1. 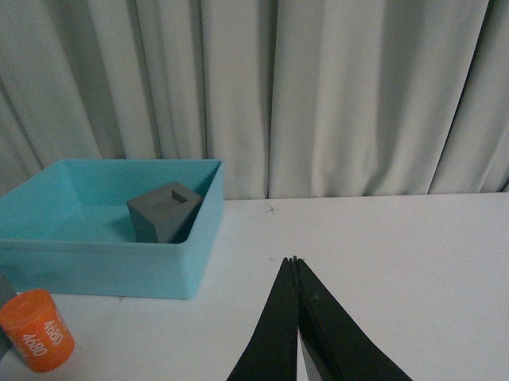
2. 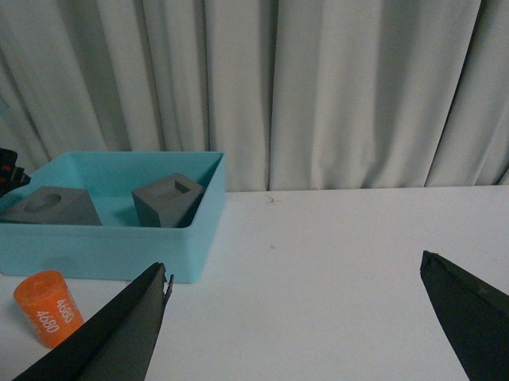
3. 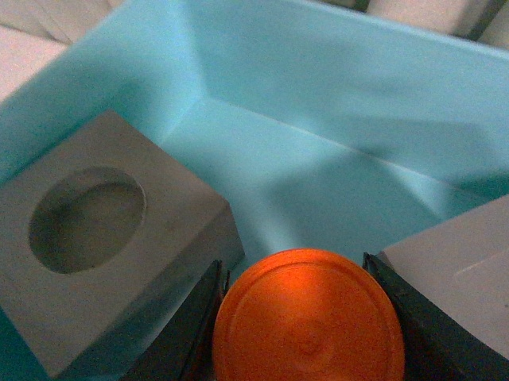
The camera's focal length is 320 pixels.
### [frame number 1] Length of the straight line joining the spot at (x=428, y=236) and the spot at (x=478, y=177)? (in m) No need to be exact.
0.19 meters.

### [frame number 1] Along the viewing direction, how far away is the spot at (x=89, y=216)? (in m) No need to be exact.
0.60 meters.

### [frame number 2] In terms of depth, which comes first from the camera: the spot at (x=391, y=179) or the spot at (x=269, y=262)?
The spot at (x=269, y=262).

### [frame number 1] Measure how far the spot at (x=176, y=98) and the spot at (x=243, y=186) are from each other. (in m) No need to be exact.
0.20 meters.

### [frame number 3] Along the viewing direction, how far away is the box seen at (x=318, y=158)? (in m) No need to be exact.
0.24 meters.

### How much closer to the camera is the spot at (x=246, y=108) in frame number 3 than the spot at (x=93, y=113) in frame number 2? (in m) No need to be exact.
0.31 meters.

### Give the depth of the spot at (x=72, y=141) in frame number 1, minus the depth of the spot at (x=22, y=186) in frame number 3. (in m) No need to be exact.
0.43 meters.

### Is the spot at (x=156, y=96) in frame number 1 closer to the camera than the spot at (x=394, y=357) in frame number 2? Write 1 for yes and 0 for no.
0

